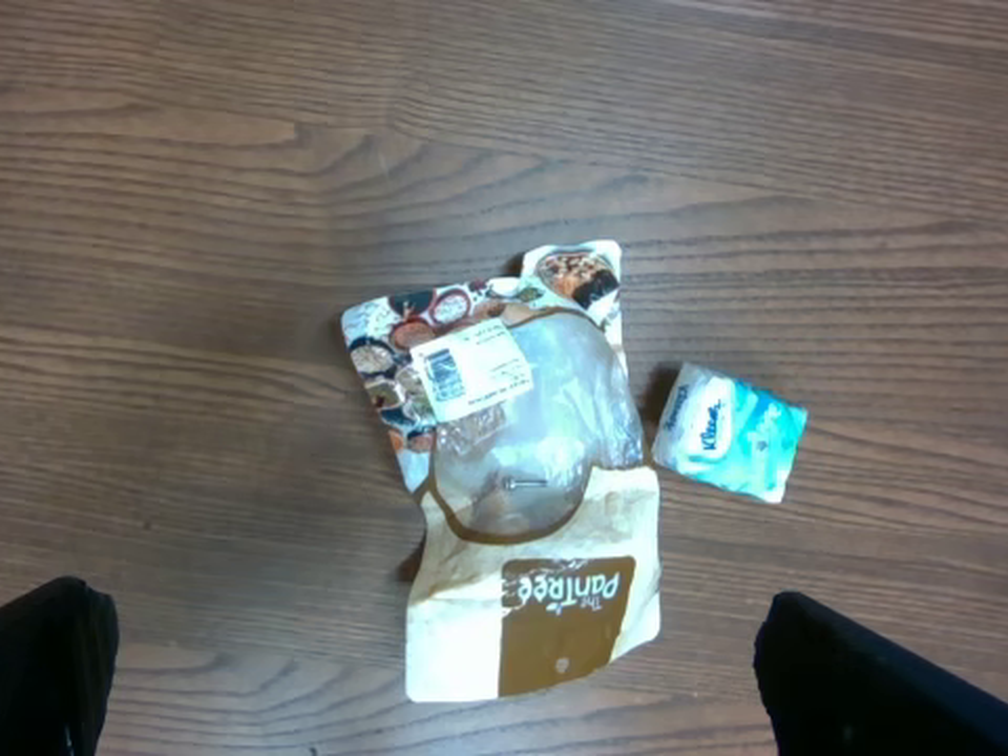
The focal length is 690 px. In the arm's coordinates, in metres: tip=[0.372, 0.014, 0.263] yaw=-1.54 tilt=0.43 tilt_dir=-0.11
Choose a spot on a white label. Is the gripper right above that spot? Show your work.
White label: pixel (473, 368)
Spot straight below the gripper: (398, 433)
Gap right in the image ≈ 0.034 m
Gap up in the image ≈ 0.032 m
Image right, in the arm's axes = (cos(yaw), sin(yaw)) = (cos(-1.54), sin(-1.54)) = (0.031, -1.000)
Image up, in the arm's axes = (-sin(yaw), cos(yaw)) = (1.000, 0.031)
Move = gap right × image right + gap up × image up = 0.034 × (0.031, -1.000) + 0.032 × (1.000, 0.031) = (0.033, -0.033) m
Target = tip + move = (0.372, 0.014) + (0.033, -0.033) = (0.405, -0.019) m
Distance to move = √(0.033² + (-0.033)²) = 0.047 m
Lined up (within 0.02 m)? 0.047 ≥ 0.02, so no
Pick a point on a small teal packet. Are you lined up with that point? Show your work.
Small teal packet: pixel (729, 431)
Spot straight below the gripper: (398, 433)
Gap right in the image ≈ 0.162 m
Gap up in the image ≈ 0.002 m
Image right, in the arm's axes = (cos(yaw), sin(yaw)) = (cos(-1.54), sin(-1.54)) = (0.031, -1.000)
Image up, in the arm's axes = (-sin(yaw), cos(yaw)) = (1.000, 0.031)
Move = gap right × image right + gap up × image up = 0.162 × (0.031, -1.000) + 0.002 × (1.000, 0.031) = (0.007, -0.162) m
Target = tip + move = (0.372, 0.014) + (0.007, -0.162) = (0.379, -0.148) m
Distance to move = √(0.007² + (-0.162)²) = 0.162 m
Lined up (within 0.02 m)? 0.162 ≥ 0.02, so no
